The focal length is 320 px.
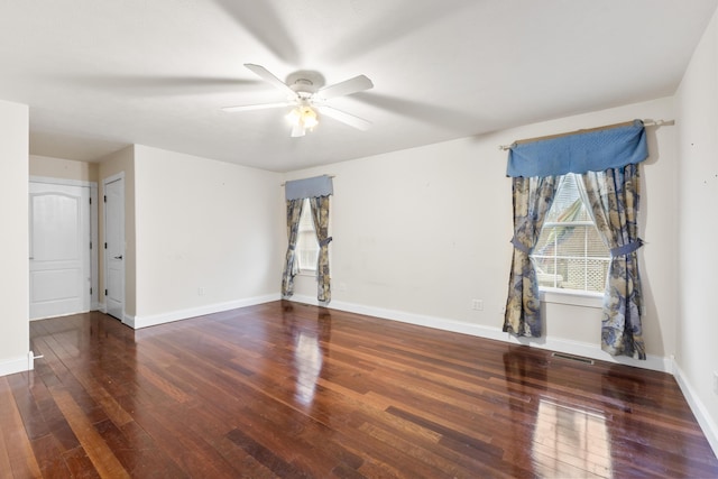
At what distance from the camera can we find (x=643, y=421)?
2.15m

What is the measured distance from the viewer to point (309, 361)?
3.18 m

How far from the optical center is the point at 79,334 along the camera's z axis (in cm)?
405

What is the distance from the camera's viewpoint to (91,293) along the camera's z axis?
5332 millimetres

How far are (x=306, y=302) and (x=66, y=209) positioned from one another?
4.16 meters

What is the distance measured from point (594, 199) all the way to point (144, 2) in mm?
3896

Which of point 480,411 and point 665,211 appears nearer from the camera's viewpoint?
point 480,411

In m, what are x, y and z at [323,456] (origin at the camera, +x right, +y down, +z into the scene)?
(-0.20, 1.25, 1.82)

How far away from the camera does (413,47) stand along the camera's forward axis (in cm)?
211

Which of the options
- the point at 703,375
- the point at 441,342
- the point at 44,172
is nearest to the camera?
the point at 703,375

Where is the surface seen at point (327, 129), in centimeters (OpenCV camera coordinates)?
(-38, -130, 373)

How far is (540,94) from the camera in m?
2.81

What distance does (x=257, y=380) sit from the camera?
9.07 feet

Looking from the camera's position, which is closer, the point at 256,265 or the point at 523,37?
the point at 523,37

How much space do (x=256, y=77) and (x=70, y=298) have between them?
5165 millimetres

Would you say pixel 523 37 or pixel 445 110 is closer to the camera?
pixel 523 37

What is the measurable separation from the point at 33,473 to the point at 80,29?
8.26 feet

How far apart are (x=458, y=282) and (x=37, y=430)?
4.04 m

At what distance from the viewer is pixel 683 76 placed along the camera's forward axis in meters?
2.50

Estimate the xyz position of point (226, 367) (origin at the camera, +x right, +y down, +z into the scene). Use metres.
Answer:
(-1.28, 1.23, 3.05)

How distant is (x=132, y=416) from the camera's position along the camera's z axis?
2.21 metres

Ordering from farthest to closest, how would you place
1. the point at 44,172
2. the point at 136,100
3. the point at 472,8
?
the point at 44,172 > the point at 136,100 > the point at 472,8

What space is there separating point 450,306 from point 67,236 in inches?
238
